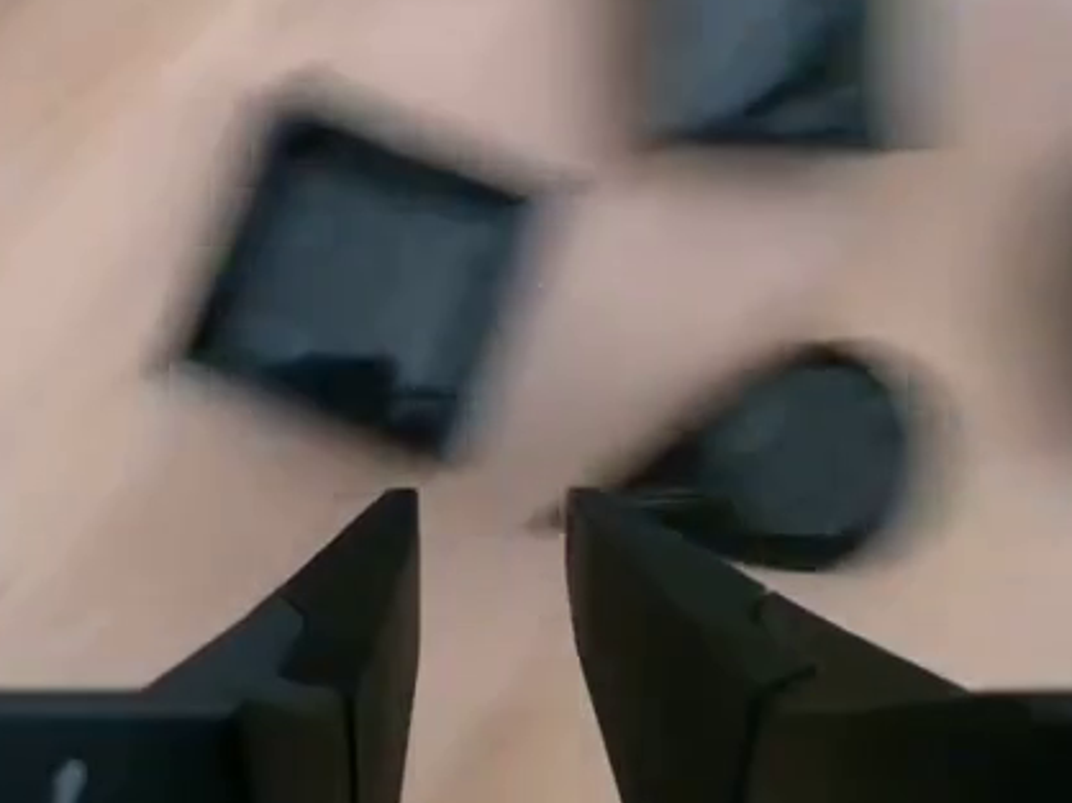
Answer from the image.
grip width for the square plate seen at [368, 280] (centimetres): 6.1
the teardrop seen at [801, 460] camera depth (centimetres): 18.2
